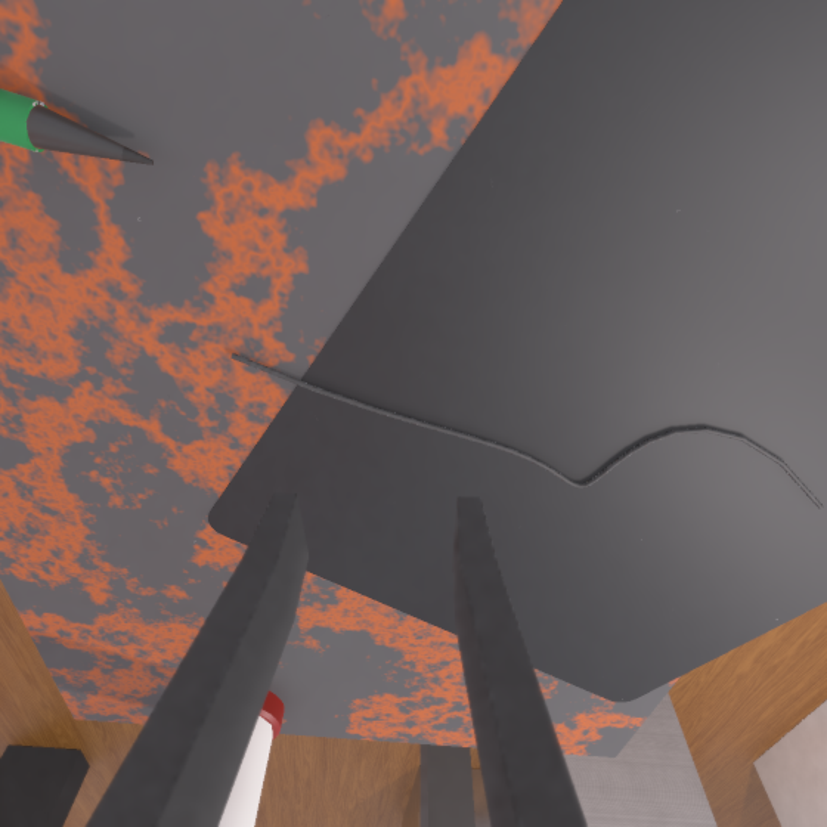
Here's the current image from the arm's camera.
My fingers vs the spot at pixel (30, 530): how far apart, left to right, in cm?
25.7 centimetres left.
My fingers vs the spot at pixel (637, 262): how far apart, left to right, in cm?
10.6 centimetres right.
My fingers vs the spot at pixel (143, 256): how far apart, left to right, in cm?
12.3 centimetres left.
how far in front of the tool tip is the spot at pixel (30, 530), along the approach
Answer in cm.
Approx. 15.5 centimetres.
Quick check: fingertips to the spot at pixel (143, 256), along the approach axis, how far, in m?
Approx. 0.162 metres.
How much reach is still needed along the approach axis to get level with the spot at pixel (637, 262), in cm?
Approx. 16.5 centimetres.
